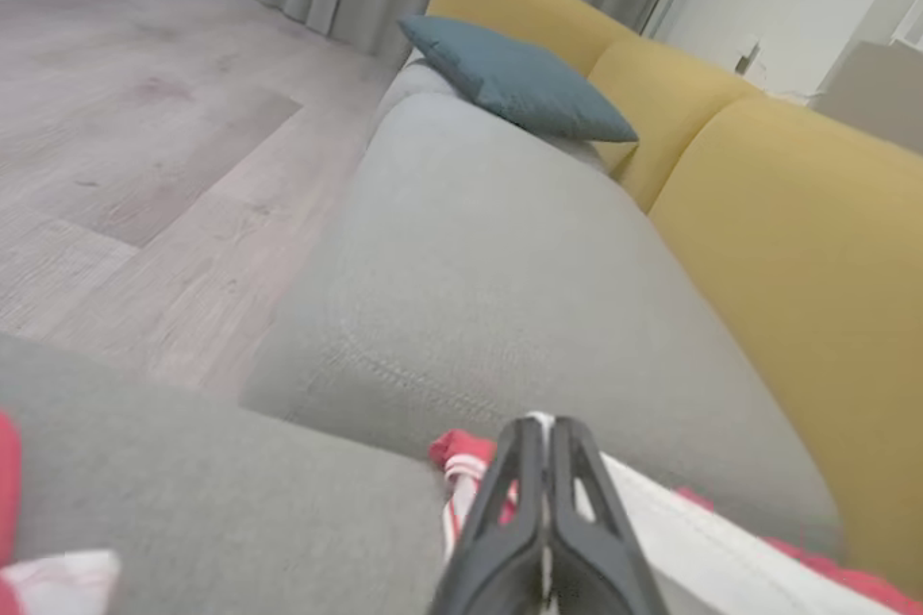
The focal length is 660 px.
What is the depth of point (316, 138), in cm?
187.5
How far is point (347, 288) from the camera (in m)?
0.544
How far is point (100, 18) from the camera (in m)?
1.818
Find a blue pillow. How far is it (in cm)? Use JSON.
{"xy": [502, 70], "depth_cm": 145.9}
